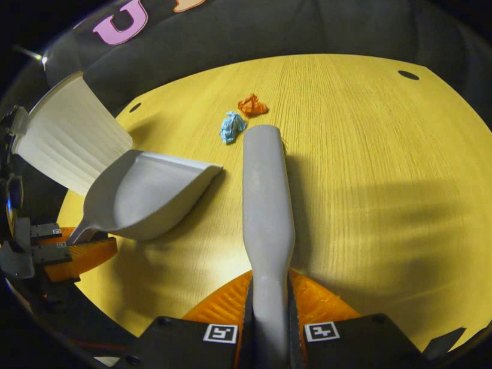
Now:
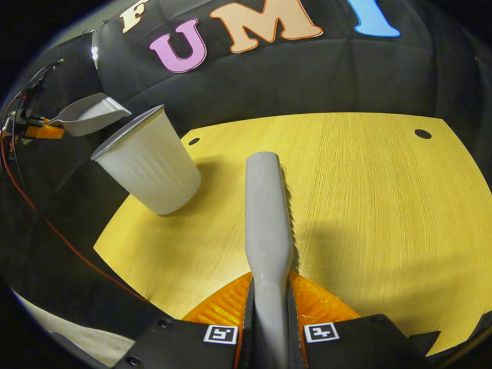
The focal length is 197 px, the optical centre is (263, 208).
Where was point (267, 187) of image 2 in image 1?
moved
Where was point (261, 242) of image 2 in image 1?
moved
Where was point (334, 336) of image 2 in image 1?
on the gripper
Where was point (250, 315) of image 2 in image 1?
on the gripper
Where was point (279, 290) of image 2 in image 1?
on the gripper
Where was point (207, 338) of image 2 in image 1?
on the gripper
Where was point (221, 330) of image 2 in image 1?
on the gripper
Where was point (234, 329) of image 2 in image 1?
on the gripper
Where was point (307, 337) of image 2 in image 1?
on the gripper
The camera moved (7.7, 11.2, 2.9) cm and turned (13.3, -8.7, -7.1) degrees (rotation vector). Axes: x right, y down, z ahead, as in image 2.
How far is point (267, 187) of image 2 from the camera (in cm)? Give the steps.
Match in image 1: it moved, so can't triangulate
Estimated depth ≈ 14.6 cm
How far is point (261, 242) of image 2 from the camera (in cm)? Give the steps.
Match in image 1: it moved, so can't triangulate
Estimated depth ≈ 12.2 cm
